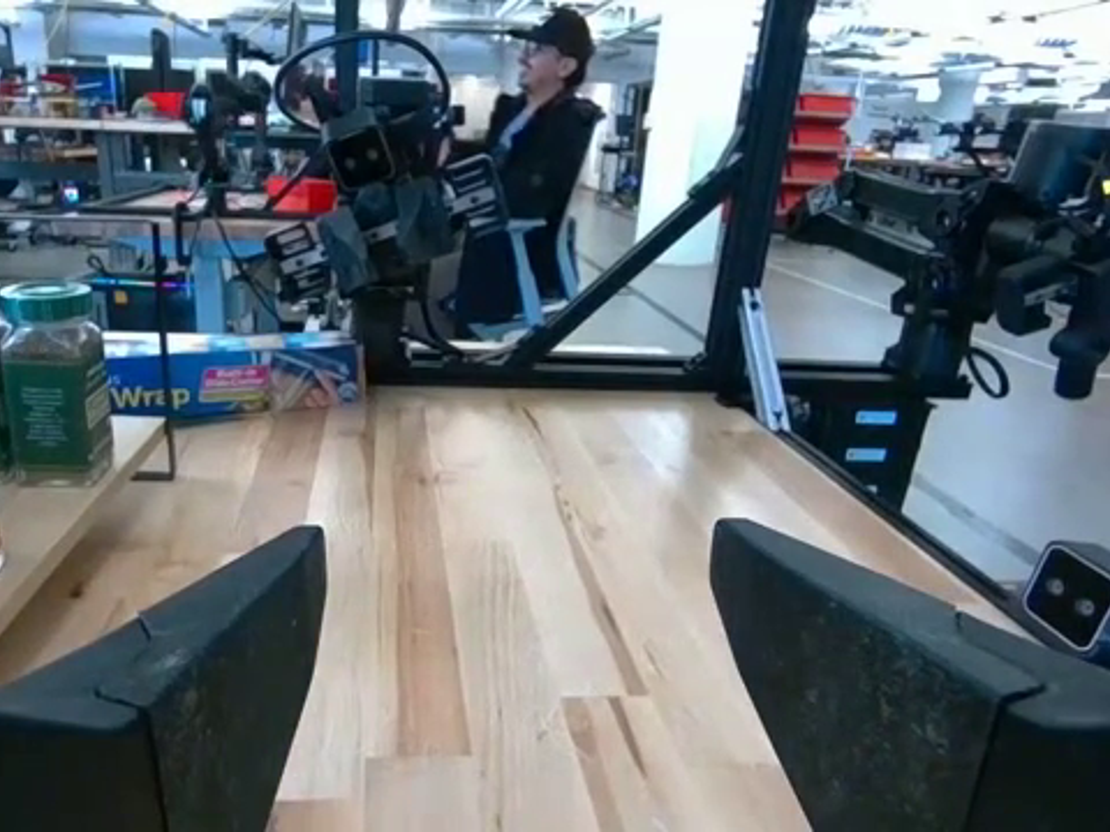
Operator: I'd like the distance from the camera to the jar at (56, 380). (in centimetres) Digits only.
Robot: 39.5
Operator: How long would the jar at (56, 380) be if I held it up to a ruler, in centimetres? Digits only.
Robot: 11.1
